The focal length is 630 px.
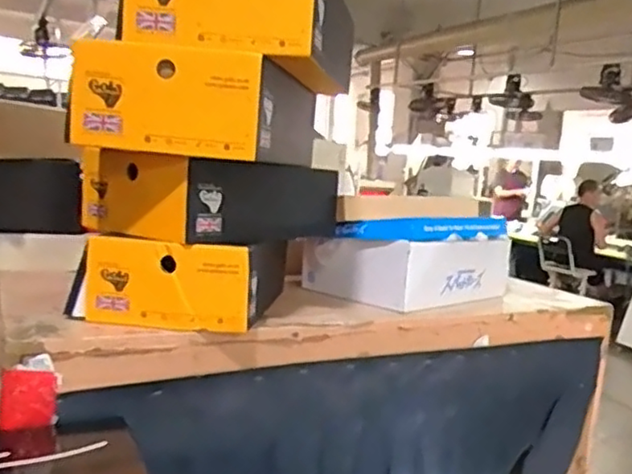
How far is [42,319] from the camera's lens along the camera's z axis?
0.778 m

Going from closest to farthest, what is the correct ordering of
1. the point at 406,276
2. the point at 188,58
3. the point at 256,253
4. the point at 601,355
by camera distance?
the point at 188,58 → the point at 256,253 → the point at 406,276 → the point at 601,355

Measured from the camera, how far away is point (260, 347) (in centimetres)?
83.0

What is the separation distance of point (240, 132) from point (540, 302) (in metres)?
0.720

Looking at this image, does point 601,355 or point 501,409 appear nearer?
point 501,409

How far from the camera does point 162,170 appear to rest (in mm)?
783

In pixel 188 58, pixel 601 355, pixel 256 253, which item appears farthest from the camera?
pixel 601 355

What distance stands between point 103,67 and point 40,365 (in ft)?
1.091

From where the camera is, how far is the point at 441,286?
1017 mm

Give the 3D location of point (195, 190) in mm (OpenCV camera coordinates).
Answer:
(-140, -54, 778)

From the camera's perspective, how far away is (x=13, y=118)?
0.955 m

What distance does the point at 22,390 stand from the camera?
2.340ft

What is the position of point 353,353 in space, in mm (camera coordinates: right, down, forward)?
(54, 165, 895)

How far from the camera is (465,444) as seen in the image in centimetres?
99.2

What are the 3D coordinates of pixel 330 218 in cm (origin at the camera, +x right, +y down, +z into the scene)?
(2.6, -3.0, 102.3)

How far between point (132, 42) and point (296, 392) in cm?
47.8

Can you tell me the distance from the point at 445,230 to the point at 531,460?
0.565 meters

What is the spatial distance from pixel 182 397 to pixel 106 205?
0.269m

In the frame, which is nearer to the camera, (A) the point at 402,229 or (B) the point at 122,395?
(B) the point at 122,395

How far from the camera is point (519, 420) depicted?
1066 mm

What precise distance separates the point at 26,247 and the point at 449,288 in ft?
2.222

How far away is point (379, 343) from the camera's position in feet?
2.981

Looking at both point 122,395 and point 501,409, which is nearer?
point 122,395
